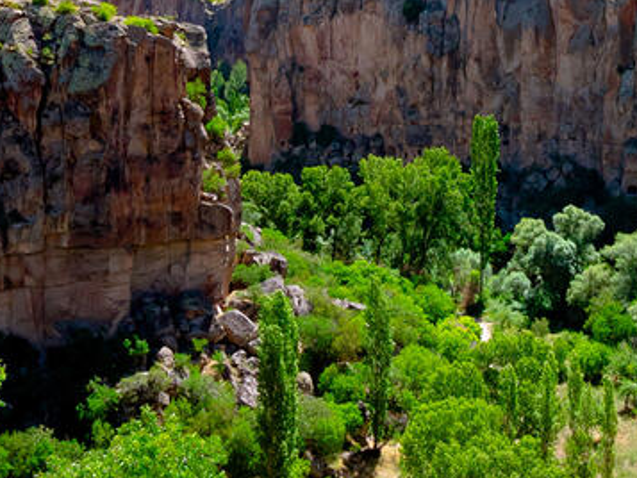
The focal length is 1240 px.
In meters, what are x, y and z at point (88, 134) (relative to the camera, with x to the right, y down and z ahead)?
(-7.68, -3.54, 44.46)

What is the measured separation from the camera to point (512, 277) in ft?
223

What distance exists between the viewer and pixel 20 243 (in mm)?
43296

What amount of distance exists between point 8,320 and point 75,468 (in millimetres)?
21445

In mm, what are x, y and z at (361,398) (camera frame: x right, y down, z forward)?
(1769, 6132, 47601)

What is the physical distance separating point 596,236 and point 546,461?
43645 millimetres

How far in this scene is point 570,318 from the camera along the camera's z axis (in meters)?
65.5

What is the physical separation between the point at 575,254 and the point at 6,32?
35456 mm

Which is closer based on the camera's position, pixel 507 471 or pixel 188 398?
pixel 507 471

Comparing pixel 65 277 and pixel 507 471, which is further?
pixel 65 277

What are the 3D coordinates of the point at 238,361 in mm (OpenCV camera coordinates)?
(-2774, 4521, 46347)

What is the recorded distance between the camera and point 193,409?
137 feet

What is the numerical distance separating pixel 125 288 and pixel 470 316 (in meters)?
24.6

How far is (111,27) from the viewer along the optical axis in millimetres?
45180

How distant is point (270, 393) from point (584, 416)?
11.0 metres

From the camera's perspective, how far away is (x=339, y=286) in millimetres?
58800

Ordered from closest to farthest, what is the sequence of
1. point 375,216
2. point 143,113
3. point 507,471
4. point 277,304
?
point 507,471 → point 277,304 → point 143,113 → point 375,216

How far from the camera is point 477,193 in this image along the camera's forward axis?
69633mm

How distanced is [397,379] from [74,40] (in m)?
17.1

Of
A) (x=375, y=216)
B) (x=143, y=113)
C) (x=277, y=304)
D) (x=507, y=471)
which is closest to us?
(x=507, y=471)

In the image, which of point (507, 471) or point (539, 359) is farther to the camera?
point (539, 359)

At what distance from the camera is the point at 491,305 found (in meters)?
65.2

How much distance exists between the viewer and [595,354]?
5323 cm
